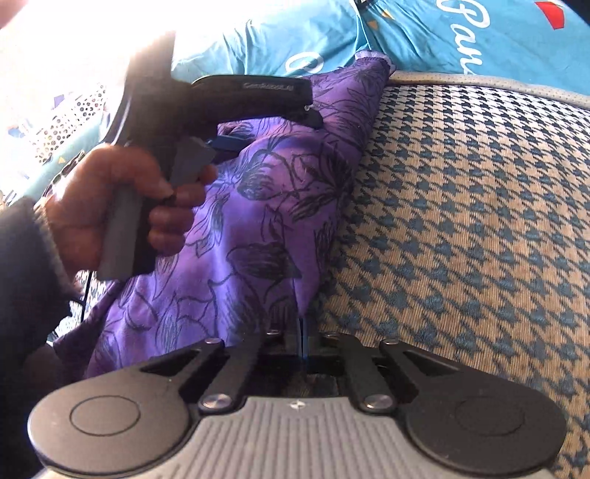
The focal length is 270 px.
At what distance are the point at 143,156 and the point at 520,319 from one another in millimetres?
253

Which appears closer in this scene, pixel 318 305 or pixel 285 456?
pixel 285 456

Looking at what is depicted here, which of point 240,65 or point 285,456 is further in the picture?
point 240,65

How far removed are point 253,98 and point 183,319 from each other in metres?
0.167

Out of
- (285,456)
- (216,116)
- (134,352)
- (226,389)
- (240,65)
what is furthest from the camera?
(240,65)

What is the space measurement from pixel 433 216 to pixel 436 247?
30 mm

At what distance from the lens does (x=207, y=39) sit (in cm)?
44.1

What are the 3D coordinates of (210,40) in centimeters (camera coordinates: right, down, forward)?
(-18.7, -46.7, 43.7)

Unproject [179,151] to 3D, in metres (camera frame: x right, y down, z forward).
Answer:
(-0.082, -0.074, 0.172)

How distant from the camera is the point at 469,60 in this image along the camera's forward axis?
0.277 metres

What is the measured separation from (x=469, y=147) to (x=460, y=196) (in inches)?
2.87

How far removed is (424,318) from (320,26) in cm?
46.6

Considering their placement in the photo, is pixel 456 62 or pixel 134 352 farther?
pixel 456 62

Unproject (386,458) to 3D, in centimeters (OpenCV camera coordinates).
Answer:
(1.7, 3.7, 3.9)

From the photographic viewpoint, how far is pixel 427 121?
0.845 feet

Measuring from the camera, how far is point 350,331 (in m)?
0.162

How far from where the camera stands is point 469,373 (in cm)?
6.1

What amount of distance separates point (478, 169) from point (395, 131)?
4.10 inches

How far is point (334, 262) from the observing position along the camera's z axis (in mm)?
199

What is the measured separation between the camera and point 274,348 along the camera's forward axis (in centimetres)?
9.6

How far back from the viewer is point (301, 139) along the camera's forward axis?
208 mm

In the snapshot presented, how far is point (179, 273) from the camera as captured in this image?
0.222 m

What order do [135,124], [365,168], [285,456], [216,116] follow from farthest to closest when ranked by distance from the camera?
[365,168]
[216,116]
[135,124]
[285,456]
